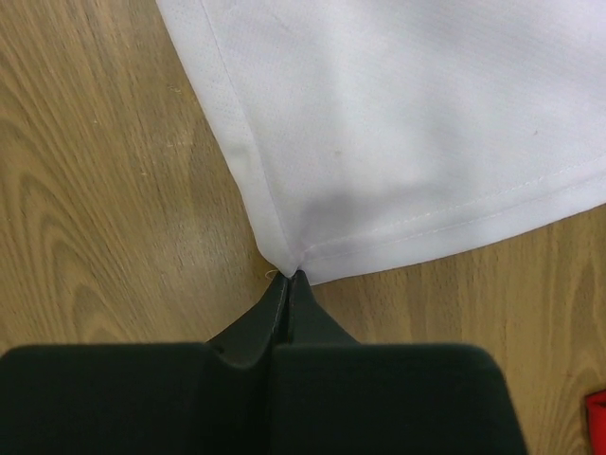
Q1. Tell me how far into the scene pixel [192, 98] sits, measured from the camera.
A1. 12.8 cm

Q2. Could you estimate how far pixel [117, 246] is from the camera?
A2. 14.6 cm

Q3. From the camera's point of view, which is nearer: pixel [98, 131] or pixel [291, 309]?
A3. pixel [291, 309]

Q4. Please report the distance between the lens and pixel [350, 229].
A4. 14.6 cm

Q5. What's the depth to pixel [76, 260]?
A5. 14.7 cm

